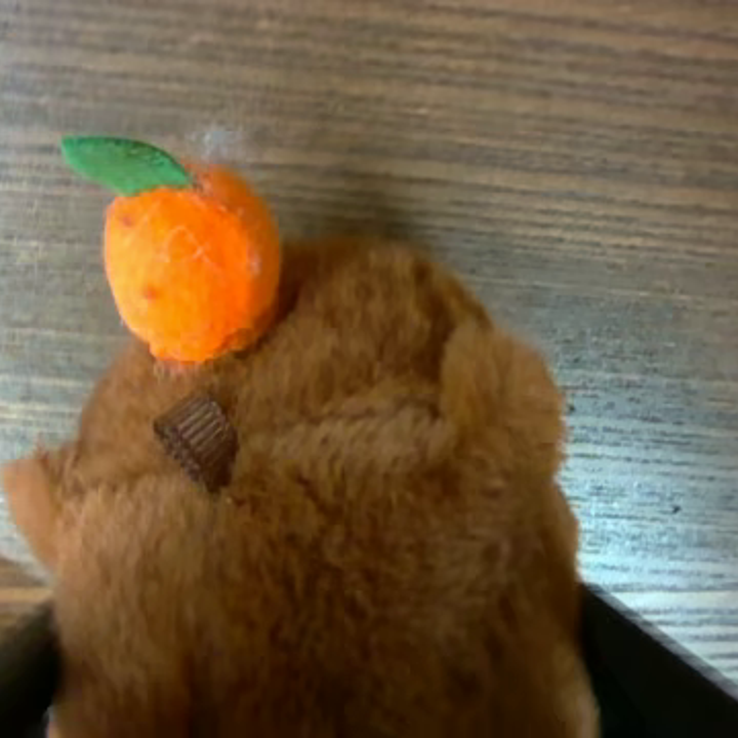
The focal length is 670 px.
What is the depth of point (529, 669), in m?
0.066
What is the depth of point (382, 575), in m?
0.064
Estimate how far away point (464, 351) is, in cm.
7.1
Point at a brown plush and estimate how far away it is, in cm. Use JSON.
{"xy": [333, 597], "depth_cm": 6.4}
